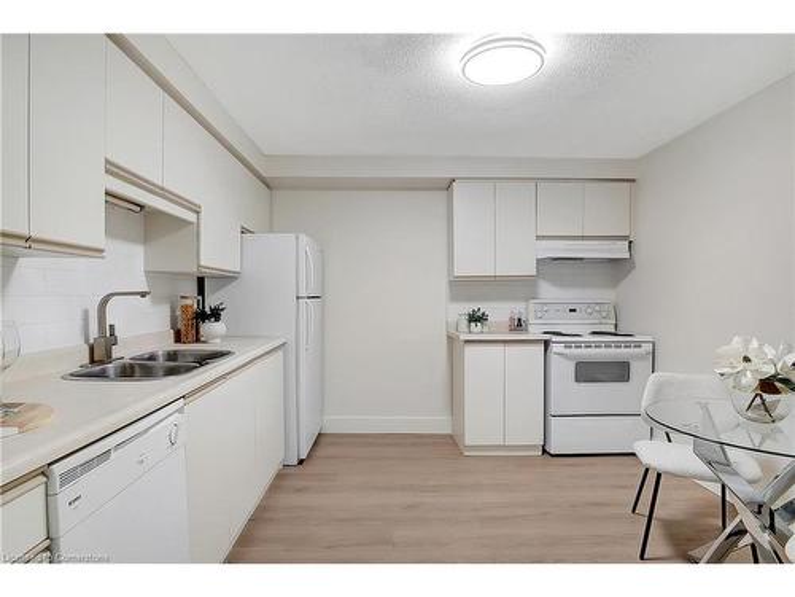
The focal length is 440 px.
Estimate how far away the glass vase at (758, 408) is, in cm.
160.2
